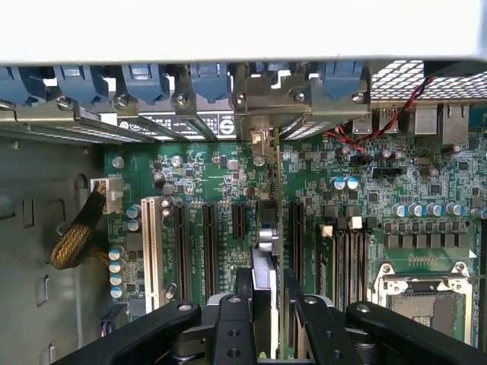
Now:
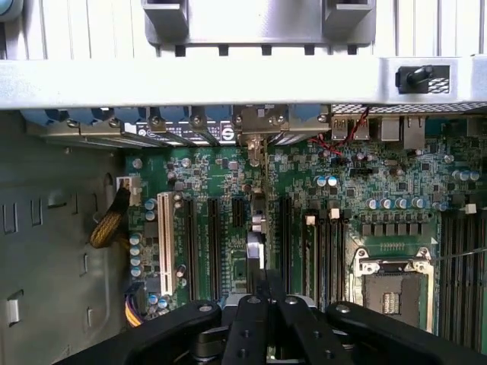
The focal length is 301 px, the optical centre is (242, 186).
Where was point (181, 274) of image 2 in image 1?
[171, 294]
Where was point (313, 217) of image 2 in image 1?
[330, 227]
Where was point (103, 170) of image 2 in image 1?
[73, 170]
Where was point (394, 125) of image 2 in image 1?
[431, 115]
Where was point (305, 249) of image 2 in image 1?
[319, 264]
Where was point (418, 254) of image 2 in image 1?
[454, 270]
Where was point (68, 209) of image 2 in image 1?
[19, 221]
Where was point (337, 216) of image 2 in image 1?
[359, 225]
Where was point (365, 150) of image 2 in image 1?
[391, 147]
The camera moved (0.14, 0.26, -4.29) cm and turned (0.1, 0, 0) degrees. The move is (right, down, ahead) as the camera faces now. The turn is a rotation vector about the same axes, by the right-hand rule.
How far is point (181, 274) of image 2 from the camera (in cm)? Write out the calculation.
Same point in image 1: (171, 294)
Lens distortion: small
Corrected for the turn = (171, 294) rotated by (-0.1, 0, 0) degrees = (171, 295)
Shift in y = 295 − 274 = 21 px
Pixels from centre = 295 − 186 = 109 px
Depth = (focal length × move down − pixels from centre × move ahead) / shift = (301 × 0.26 − 109 × (-4.29)) / 21 = (78.26 − (-467.61)) / 21 = 545.87 / 21 = 26.0 cm
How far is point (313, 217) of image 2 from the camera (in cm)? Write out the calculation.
Same point in image 1: (330, 227)
Lens distortion: small
Corrected for the turn = (330, 227) rotated by (-0.1, 0, 0) degrees = (330, 228)
Shift in x = 330 − 313 = 17 px
Pixels from centre = 330 − 242 = 88 px
Depth = (focal length × move right − pixels from centre × move ahead) / shift = (301 × 0.14 − 88 × (-4.29)) / 17 = (42.14 − (-377.52)) / 17 = 419.66 / 17 = 24.7 cm
